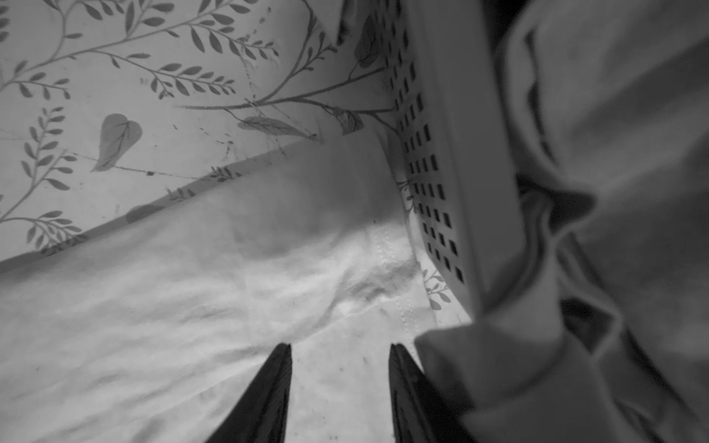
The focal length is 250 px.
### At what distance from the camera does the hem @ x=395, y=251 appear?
15.7 cm.

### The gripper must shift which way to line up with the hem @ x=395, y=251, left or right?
Right.

